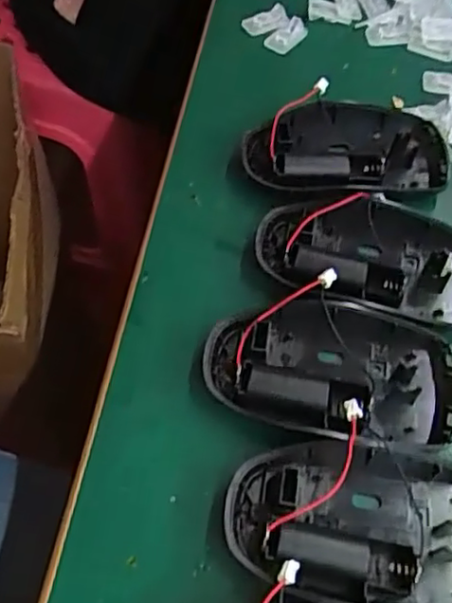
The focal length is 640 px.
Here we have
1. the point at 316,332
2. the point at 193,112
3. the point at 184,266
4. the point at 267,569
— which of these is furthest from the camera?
the point at 193,112

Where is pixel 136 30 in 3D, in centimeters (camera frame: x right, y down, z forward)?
(-7.7, -23.6, 56.1)

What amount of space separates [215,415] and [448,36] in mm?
280

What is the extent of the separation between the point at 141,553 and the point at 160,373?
75 mm

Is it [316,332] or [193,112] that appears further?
[193,112]

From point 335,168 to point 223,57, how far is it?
12.0cm

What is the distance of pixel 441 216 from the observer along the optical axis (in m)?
0.316

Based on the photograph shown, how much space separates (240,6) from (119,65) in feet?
0.912

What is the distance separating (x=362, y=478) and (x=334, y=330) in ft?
0.203

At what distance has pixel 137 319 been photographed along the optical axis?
0.963 ft

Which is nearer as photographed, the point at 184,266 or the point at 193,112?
the point at 184,266

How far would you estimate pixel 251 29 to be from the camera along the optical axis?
0.399 m

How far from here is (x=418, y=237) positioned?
0.312 m

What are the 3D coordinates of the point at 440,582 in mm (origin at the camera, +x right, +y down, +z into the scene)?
(79, 103, 236)

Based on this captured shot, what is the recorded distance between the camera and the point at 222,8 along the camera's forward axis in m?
0.404

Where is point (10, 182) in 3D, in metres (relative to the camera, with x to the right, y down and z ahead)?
(-0.259, -0.144, 0.782)

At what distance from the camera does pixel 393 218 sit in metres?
0.308

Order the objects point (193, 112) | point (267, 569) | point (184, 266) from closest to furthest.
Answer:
point (267, 569) < point (184, 266) < point (193, 112)

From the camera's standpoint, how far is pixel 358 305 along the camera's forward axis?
276mm

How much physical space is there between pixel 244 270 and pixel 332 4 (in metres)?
0.211

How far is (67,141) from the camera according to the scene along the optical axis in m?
0.812

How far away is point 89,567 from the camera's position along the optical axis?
9.40 inches

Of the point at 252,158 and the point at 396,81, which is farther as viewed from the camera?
the point at 396,81
